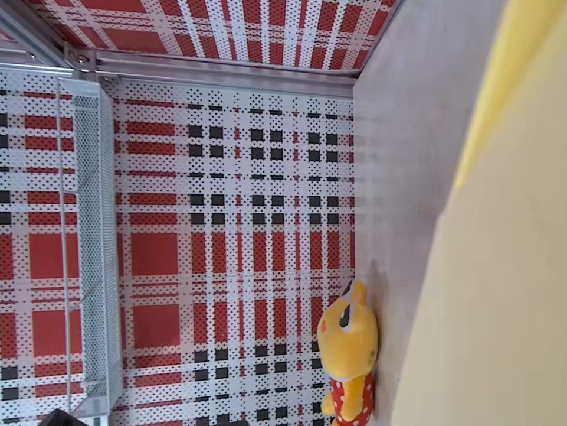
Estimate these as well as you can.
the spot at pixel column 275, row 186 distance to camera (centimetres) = 76.2
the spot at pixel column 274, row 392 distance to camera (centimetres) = 74.2
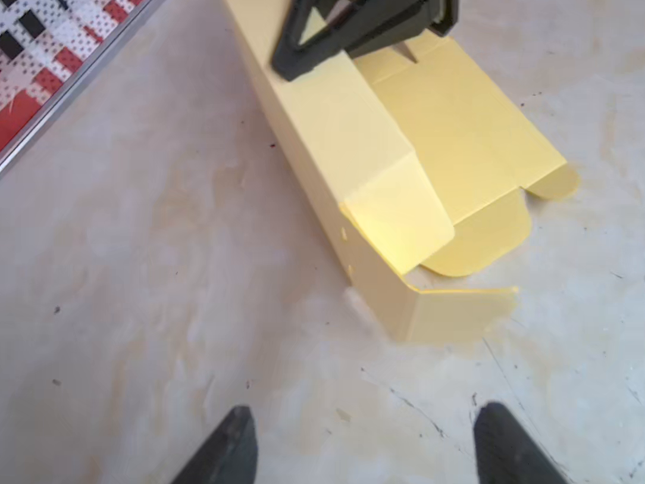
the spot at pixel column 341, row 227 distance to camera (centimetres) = 19.1
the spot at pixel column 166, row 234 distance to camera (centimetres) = 32.1
